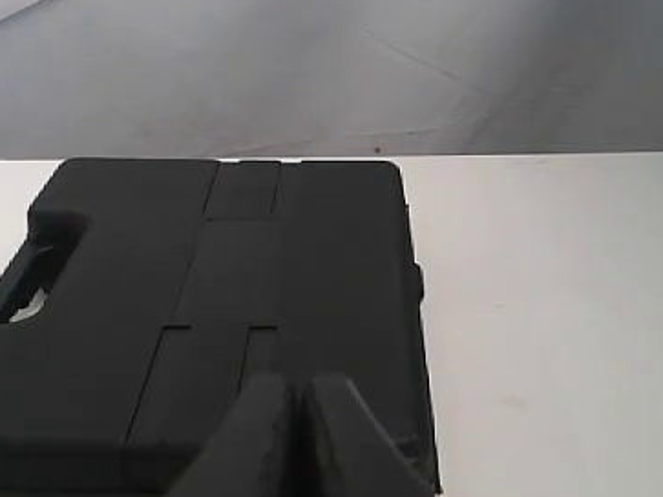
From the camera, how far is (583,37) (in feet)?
3.159

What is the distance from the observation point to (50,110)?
0.969 meters

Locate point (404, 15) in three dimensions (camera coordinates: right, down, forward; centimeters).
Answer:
(7.6, -24.3, 94.2)

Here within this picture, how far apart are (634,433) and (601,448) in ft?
0.066

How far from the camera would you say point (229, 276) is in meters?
0.433

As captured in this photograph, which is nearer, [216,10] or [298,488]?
[298,488]

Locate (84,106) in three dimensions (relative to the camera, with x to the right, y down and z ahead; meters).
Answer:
(-0.269, -0.155, 0.970)

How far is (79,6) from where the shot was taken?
0.915 m

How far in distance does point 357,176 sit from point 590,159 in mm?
245

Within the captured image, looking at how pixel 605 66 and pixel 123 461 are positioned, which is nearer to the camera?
pixel 123 461

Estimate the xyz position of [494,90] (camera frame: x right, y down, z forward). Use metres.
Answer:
(0.175, -0.171, 0.985)

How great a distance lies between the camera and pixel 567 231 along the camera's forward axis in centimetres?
59.8

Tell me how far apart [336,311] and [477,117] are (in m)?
0.635

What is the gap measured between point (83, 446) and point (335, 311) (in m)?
0.130

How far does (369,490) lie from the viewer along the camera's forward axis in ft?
0.284

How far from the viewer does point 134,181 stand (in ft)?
1.730

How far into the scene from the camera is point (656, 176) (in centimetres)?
67.4

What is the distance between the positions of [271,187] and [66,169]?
0.129 meters

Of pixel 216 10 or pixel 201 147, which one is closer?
pixel 216 10

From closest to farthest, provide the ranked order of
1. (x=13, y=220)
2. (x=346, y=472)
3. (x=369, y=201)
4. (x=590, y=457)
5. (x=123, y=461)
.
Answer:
(x=346, y=472)
(x=123, y=461)
(x=590, y=457)
(x=369, y=201)
(x=13, y=220)

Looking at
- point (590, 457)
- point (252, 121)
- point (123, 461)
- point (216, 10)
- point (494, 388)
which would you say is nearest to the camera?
point (123, 461)

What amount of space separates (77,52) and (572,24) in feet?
1.706

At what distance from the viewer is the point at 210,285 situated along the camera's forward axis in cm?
42.5
